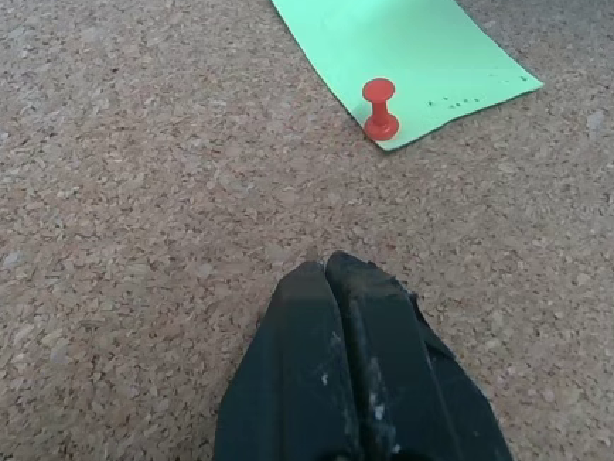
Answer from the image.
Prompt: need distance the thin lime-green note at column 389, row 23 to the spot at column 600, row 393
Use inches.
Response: 4.1 inches

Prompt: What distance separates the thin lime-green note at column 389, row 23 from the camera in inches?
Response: 6.1 inches

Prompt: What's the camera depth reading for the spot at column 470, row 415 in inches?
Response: 2.5 inches

